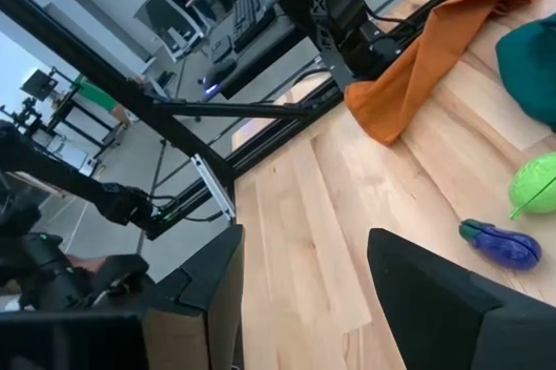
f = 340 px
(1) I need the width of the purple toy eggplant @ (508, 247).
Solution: That'd be about 2.9cm.
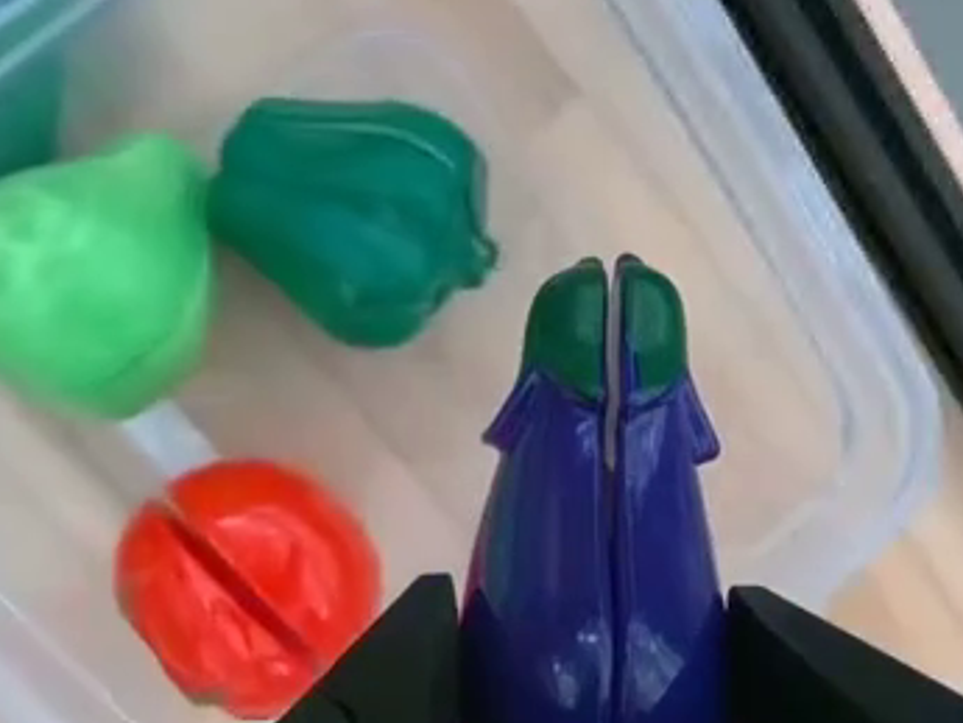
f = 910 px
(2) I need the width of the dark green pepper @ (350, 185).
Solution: That'd be about 5.3cm.
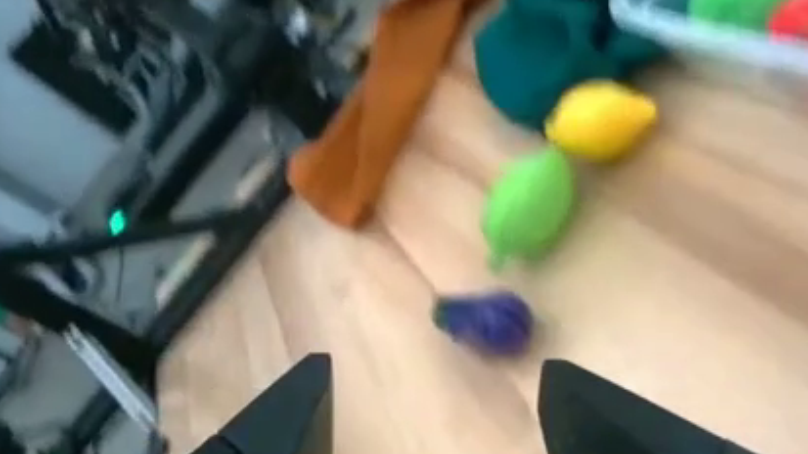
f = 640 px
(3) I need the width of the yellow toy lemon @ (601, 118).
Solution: That'd be about 5.0cm.
